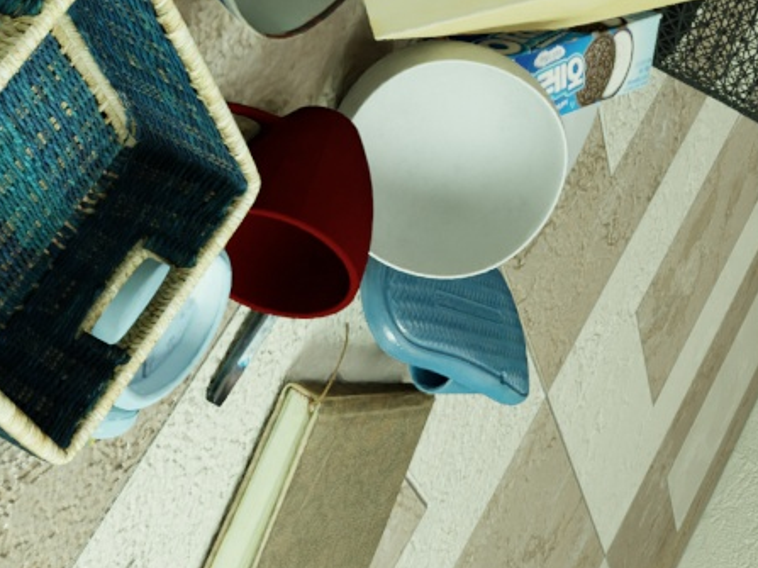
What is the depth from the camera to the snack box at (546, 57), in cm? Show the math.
Opposite edges: (459, 40), (661, 14)
Actual size across the line of sight: about 13.2 cm
Apparent size = sqrt((661 - 459)^2 + (40 - 14)^2) = 204 px
Focal length: about 1560 px
Distance = focal length * actual size / apparent size = 1560 * 13.2 / 204 = 100.9 cm
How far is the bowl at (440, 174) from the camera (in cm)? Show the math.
Opposite edges: (453, 40), (453, 279)
Actual size across the line of sight: about 13.4 cm
Apparent size = 279 - 40 = 239 px
Distance = focal length * actual size / apparent size = 1560 * 13.4 / 239 = 87.5 cm
